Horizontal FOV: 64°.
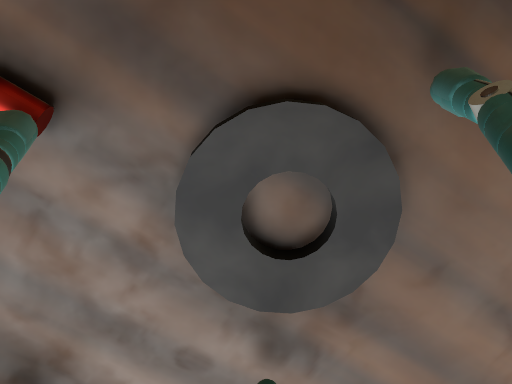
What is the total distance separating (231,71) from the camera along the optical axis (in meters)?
0.172

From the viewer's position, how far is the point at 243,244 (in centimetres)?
18.9

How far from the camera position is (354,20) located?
0.168 meters

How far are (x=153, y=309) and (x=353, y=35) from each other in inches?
6.37

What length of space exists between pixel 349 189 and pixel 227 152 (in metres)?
0.057

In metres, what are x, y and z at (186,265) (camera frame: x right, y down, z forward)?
(-0.034, 0.036, 0.202)

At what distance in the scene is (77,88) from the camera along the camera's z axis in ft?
0.563

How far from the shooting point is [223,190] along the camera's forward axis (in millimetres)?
179

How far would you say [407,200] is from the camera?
7.72 inches

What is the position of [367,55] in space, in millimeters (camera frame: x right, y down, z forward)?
(47, -58, 173)

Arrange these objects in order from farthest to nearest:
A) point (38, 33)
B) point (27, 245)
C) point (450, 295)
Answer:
1. point (450, 295)
2. point (27, 245)
3. point (38, 33)

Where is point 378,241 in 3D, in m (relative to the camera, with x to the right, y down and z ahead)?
(0.058, 0.023, 0.191)

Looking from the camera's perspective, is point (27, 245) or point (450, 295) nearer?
point (27, 245)

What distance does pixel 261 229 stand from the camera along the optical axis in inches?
7.77

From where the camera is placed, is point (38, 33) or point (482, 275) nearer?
point (38, 33)

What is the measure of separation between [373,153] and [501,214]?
7.9 cm

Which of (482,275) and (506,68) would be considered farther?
(482,275)

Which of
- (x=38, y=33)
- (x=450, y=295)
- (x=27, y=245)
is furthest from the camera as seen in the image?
(x=450, y=295)

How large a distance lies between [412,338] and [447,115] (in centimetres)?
12.2

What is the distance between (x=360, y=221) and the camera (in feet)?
0.615

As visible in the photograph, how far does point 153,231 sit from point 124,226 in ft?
0.045

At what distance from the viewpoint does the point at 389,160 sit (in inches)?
7.02

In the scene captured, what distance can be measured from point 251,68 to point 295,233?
0.080 m
